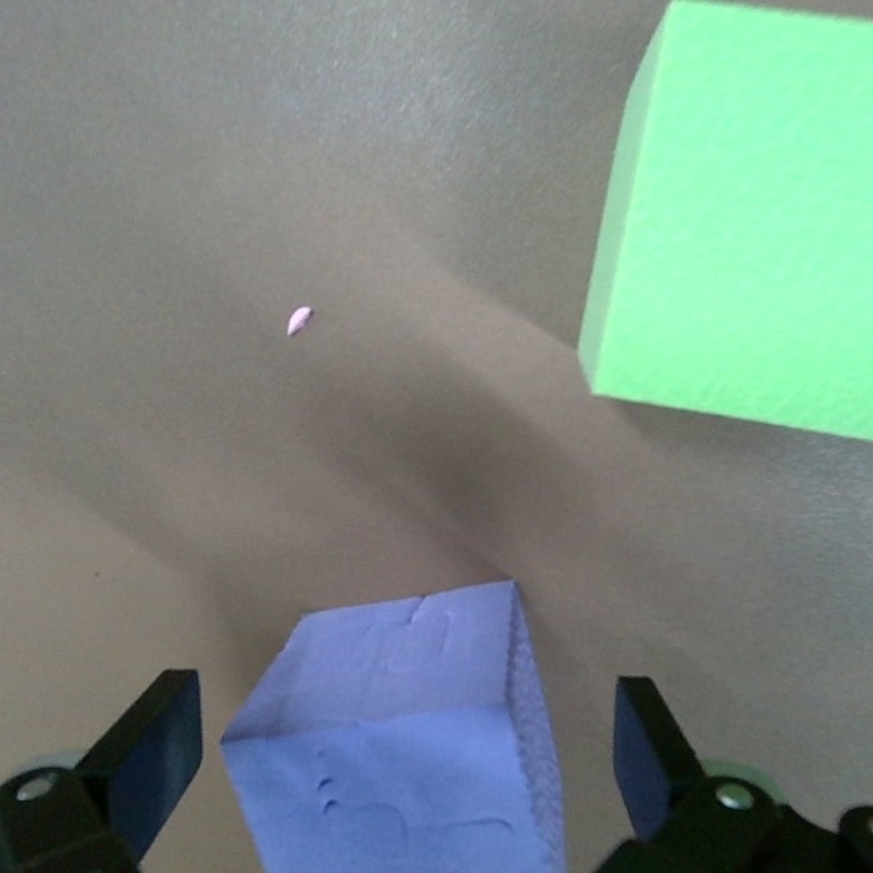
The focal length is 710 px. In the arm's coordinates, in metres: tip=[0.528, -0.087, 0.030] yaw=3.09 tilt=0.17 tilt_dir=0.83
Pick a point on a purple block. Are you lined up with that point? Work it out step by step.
Purple block: pixel (388, 746)
Spot straight below the gripper: (408, 710)
Offset right in the image ≈ 0.000 m
Offset up in the image ≈ 0.007 m, after correcting for the viewing angle (in raw pixels, the point is below the landing spot)
Image right, in the arm's axes = (cos(yaw), sin(yaw)) = (cos(3.09), sin(3.09)) = (-0.999, 0.052)
Image up, in the arm's axes = (-sin(yaw), cos(yaw)) = (-0.052, -0.999)
Move = offset right · image right + offset up · image up = 0.000 · (-0.999, 0.052) + 0.007 · (-0.052, -0.999) = (0.000, -0.007) m
New position = tip + move = (0.528, -0.087) + (0.000, -0.007) = (0.528, -0.094) m
Length of the move = √(0.000² + (-0.007)²) = 0.007 m
Lined up (within 0.02 m)? 0.007 < 0.02, so yes
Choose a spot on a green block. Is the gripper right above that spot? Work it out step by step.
Green block: pixel (813, 250)
Spot straight below the gripper: (408, 710)
Offset right in the image ≈ 0.073 m
Offset up in the image ≈ 0.101 m
Image right, in the arm's axes = (cos(yaw), sin(yaw)) = (cos(3.09), sin(3.09)) = (-0.999, 0.052)
Image up, in the arm's axes = (-sin(yaw), cos(yaw)) = (-0.052, -0.999)
Move = offset right · image right + offset up · image up = 0.073 · (-0.999, 0.052) + 0.101 · (-0.052, -0.999) = (-0.078, -0.097) m
New position = tip + move = (0.528, -0.087) + (-0.078, -0.097) = (0.450, -0.184) m
Length of the move = √((-0.078)² + (-0.097)²) = 0.124 m
Lined up (within 0.02 m)? 0.124 ≥ 0.02, so no
